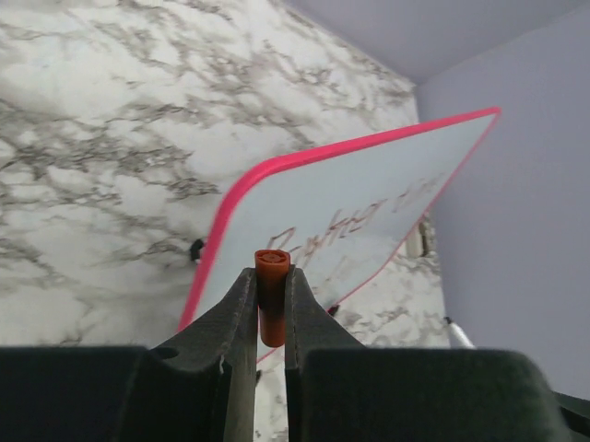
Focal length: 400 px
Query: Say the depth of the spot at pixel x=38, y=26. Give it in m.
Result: Around 0.368 meters.
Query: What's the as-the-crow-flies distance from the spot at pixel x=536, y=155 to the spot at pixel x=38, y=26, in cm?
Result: Around 81.5 centimeters.
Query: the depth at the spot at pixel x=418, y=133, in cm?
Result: Around 29.5 centimeters.
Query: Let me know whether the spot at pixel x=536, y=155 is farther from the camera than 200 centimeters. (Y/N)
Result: N.
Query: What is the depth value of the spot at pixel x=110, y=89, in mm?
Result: Around 407 millimeters.
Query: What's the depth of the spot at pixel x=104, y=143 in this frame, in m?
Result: Around 0.392 meters.
